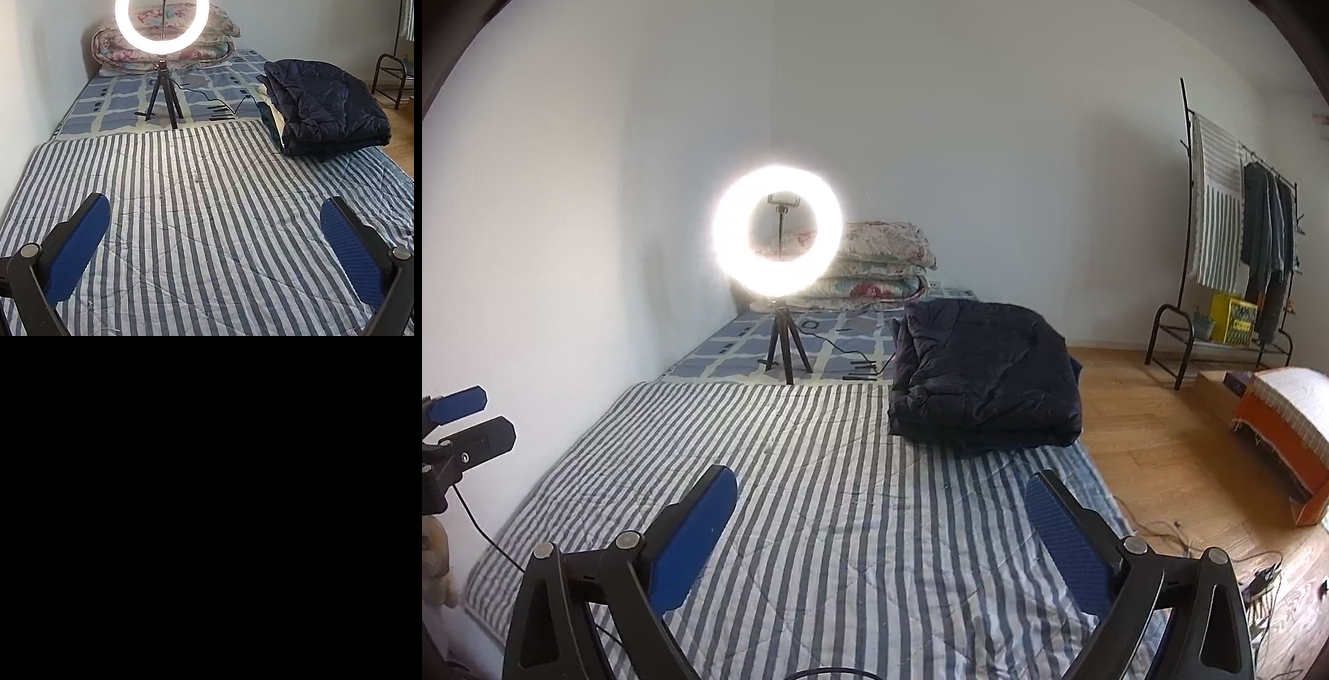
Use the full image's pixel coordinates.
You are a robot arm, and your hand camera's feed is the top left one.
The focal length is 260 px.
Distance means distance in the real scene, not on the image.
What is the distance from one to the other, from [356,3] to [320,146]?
183.6 cm

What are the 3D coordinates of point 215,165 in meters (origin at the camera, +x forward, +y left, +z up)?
(0.621, -0.022, 0.006)

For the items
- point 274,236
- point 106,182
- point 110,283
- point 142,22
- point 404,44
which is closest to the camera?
point 110,283

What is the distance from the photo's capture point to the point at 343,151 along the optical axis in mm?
573

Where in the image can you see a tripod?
(162,10)

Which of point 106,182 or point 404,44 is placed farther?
point 404,44

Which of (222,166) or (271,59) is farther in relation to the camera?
(271,59)

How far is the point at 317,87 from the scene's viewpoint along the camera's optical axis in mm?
612

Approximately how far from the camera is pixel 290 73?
65.7cm

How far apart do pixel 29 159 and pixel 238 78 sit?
3.120 feet

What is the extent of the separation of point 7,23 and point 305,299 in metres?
0.885

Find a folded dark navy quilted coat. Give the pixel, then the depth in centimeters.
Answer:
(328, 115), 53.7 centimeters

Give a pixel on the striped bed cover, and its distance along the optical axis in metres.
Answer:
(212, 215), 0.492 metres

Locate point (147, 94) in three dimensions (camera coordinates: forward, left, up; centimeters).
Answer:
(101.1, 24.7, 29.7)

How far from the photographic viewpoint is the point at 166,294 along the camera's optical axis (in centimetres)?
36.2

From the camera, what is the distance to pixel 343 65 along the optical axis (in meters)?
1.846

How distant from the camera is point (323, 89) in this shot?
1.973ft

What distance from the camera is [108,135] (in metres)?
0.754

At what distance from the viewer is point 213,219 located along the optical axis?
487 millimetres

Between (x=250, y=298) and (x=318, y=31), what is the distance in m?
1.951
